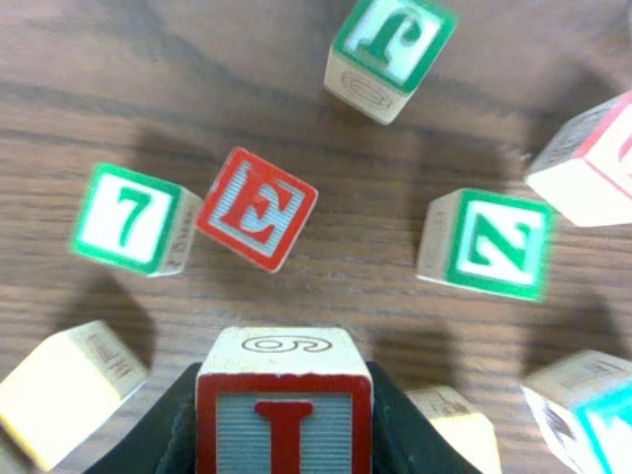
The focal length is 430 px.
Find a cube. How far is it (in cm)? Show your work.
Location: (282, 379)
Opposite edges: (196, 400), (371, 400)
Apparent size = 371 − 196 = 175 px
Actual size ≈ 3.0 cm
Distance from the camera = focal length × actual size ÷ apparent size = 430 × 3.0 ÷ 175 = 7.4 cm
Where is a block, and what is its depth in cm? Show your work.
Location: (80, 374)
Opposite edges: (31, 351), (100, 426)
Apparent size = √((100 − 31)² + (426 − 351)²) = 102 px
Actual size ≈ 3.1 cm
Distance from the camera = focal length × actual size ÷ apparent size = 430 × 3.1 ÷ 102 = 13.1 cm
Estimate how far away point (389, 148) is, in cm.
16.1
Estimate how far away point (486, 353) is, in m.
0.16
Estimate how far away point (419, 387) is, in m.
0.16
